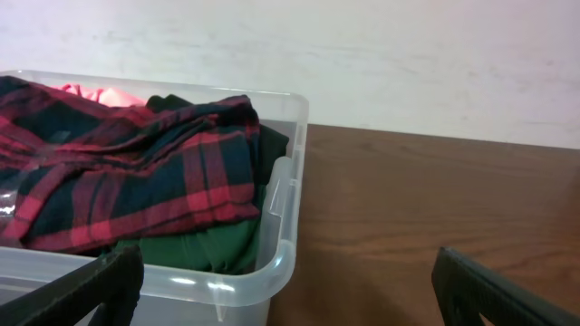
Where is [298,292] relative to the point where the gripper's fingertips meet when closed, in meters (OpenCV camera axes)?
(0.011, 0.089, 0.182)

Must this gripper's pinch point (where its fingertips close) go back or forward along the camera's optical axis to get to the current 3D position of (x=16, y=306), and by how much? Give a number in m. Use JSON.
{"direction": "back", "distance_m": 0.034}

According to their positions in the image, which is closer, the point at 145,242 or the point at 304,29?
the point at 145,242

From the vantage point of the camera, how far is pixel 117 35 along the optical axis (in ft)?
1.883

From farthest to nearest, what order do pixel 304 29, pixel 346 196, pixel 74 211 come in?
pixel 304 29 → pixel 346 196 → pixel 74 211

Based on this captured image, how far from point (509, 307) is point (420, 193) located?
1.294 feet

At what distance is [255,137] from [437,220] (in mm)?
261

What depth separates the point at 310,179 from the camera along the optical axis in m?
0.441

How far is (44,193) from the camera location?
0.190 m

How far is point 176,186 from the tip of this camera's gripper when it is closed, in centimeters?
12.6

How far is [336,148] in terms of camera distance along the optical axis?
0.534 m

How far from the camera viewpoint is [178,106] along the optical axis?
347 mm

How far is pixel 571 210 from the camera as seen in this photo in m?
0.416

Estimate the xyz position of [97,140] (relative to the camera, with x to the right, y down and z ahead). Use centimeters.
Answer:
(-16.0, -1.8, 24.7)

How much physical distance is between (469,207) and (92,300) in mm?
450

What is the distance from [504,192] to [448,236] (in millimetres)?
169

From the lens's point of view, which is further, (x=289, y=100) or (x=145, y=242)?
(x=289, y=100)

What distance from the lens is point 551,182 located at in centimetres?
47.8

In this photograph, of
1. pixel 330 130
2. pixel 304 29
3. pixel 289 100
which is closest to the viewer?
pixel 289 100

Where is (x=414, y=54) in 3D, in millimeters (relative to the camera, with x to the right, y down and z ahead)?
(233, -196, 535)

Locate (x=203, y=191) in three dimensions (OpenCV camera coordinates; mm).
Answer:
(-56, 20, 195)

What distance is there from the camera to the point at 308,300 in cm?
27.1

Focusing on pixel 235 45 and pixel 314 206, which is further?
pixel 235 45

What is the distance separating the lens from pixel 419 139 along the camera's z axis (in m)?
0.591

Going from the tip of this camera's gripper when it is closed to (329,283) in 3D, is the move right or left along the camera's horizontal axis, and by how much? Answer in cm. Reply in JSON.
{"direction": "right", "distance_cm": 4.1}

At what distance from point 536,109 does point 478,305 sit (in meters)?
0.664

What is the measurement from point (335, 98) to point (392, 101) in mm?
113
